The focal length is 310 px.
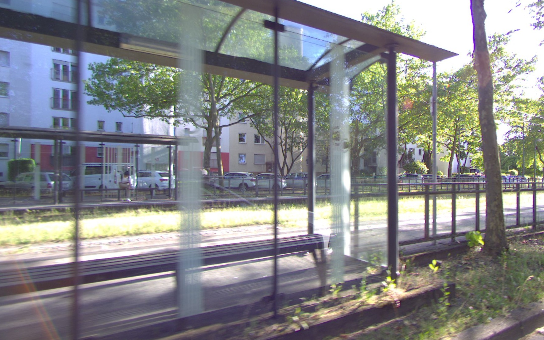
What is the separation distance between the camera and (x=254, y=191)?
15235 millimetres

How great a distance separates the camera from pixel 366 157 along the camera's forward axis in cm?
5987

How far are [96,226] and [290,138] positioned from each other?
102 feet

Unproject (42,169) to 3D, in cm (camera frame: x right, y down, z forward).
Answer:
(-130, 0, 180)

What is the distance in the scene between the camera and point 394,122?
301 centimetres

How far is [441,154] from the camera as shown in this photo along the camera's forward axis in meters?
68.3

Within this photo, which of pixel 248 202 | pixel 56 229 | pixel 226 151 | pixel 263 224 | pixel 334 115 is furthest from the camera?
pixel 226 151

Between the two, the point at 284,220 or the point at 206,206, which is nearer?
the point at 284,220

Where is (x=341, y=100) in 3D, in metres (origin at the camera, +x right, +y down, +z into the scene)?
(0.66, -0.64, 2.93)

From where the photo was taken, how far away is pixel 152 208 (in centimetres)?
1050

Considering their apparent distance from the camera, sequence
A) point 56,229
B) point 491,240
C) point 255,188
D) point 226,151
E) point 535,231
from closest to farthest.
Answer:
point 491,240 < point 535,231 < point 56,229 < point 255,188 < point 226,151

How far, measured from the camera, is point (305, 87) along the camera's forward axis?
4.35 meters

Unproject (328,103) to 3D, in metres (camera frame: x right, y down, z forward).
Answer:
(0.51, -0.57, 2.75)

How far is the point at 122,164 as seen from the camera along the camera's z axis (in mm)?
13258

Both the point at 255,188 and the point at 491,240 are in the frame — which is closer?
the point at 491,240

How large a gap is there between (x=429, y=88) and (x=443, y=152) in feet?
239

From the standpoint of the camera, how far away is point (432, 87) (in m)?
4.84

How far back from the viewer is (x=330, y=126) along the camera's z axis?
2774mm

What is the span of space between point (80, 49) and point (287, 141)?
1640 inches

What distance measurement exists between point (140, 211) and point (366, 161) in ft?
180

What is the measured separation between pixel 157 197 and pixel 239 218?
6506 millimetres

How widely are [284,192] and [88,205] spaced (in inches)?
354

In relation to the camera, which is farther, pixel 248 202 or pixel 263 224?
pixel 248 202
